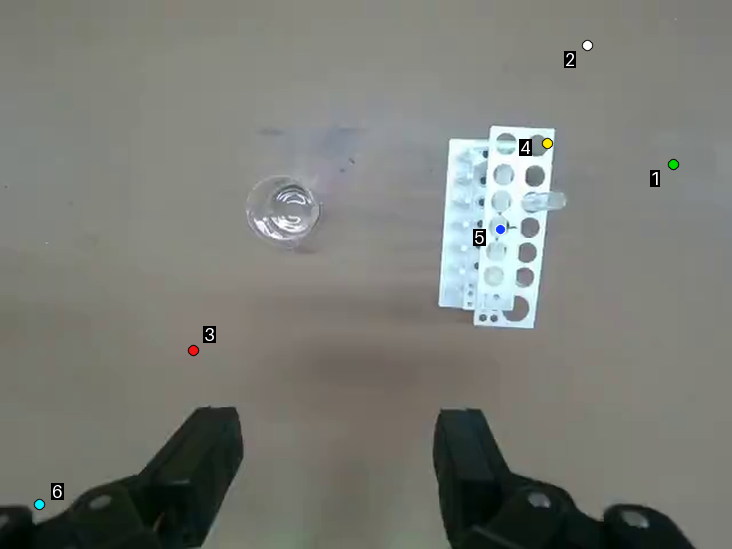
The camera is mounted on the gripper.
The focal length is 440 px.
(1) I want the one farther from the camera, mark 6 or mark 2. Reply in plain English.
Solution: It's mark 6.
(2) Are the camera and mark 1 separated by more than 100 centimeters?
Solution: No.
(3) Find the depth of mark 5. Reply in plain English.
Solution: Approximately 48.9 centimeters.
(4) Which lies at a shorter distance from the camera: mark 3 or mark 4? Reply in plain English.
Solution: Mark 4, it seems.
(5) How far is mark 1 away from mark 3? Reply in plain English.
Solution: 68.6 centimeters or so.
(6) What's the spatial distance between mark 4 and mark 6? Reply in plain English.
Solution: Somewhere around 85.0 centimeters.
